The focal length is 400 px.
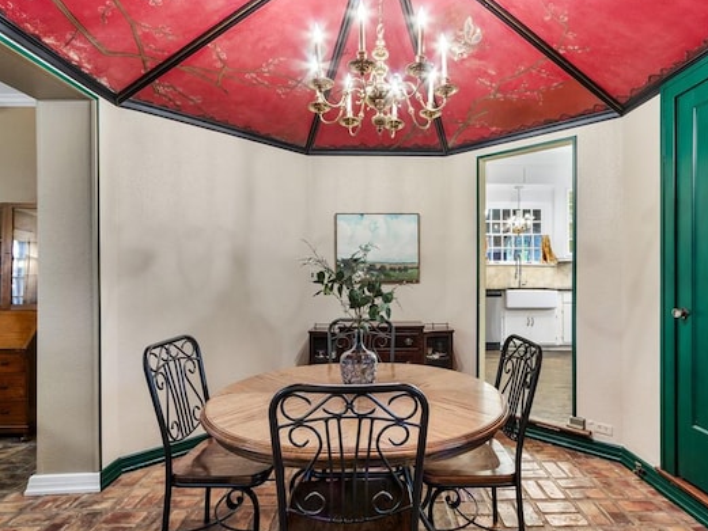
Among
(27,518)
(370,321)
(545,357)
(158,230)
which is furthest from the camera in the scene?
(545,357)

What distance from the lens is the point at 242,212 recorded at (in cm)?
337

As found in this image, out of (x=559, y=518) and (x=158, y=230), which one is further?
(x=158, y=230)

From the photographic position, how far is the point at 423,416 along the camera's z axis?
1122 mm

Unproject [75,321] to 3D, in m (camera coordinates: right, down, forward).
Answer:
(-1.67, 0.34, 2.54)

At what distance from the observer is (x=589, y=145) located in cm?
283

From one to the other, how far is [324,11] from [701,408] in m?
3.12

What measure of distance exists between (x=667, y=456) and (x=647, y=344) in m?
0.66

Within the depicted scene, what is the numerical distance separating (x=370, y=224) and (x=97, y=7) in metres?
2.36

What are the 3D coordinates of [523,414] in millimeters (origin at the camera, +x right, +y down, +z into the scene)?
(726, 638, 1663)

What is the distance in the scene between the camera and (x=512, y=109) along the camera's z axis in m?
3.03

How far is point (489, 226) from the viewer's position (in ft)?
22.6

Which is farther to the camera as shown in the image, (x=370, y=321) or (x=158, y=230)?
(x=158, y=230)

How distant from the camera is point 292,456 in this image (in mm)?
1225

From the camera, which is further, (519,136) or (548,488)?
(519,136)

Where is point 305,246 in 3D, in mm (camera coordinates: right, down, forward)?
(-439, -173, 3750)

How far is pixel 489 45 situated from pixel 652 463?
2838 mm

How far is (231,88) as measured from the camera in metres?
2.96

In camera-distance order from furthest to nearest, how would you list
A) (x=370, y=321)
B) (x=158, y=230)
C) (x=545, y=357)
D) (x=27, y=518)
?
1. (x=545, y=357)
2. (x=158, y=230)
3. (x=27, y=518)
4. (x=370, y=321)

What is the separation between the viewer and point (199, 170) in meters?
3.12

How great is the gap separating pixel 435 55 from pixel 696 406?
8.81 ft

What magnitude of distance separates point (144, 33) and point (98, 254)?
4.30 ft

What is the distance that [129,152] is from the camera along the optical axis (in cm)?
280
